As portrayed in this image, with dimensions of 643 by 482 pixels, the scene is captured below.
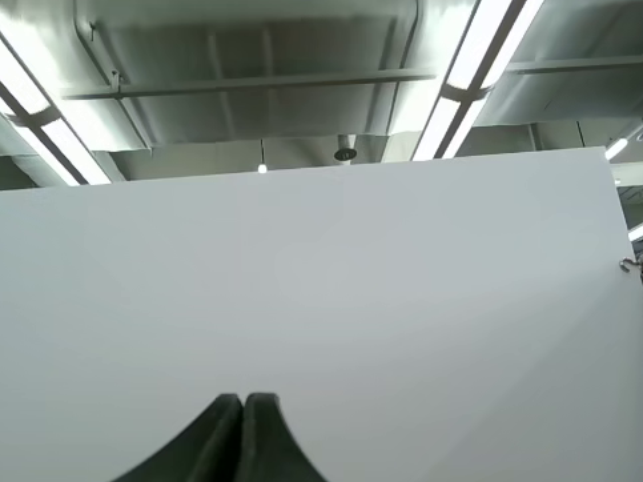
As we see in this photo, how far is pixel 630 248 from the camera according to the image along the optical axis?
1.949ft

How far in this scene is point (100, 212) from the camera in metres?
0.596

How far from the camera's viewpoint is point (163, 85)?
2.322 metres

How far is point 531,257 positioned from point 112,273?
47.2 cm

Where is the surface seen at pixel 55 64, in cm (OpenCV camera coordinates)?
(-110.4, -73.1, 213.8)

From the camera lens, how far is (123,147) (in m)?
2.745

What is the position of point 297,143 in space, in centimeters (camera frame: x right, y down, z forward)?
(-15.7, -62.5, 336.9)

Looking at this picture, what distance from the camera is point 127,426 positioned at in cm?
52.0

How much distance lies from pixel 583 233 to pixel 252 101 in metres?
2.073

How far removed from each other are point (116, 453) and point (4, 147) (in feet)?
8.641

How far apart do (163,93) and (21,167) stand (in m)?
1.255

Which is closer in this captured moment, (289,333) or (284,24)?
(289,333)

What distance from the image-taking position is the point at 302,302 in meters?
0.562

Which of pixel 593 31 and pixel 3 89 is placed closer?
pixel 3 89

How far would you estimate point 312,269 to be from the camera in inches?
22.63

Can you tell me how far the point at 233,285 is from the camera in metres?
0.568

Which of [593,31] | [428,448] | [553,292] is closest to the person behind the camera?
[428,448]

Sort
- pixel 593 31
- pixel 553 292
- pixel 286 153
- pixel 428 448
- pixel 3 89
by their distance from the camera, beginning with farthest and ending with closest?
pixel 286 153 → pixel 593 31 → pixel 3 89 → pixel 553 292 → pixel 428 448

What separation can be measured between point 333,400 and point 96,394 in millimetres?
252

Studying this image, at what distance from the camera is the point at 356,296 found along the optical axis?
0.565m

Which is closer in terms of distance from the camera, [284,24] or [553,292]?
[553,292]

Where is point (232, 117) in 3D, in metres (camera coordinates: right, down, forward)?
(-0.441, -0.604, 2.572)

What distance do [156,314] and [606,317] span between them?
493 millimetres
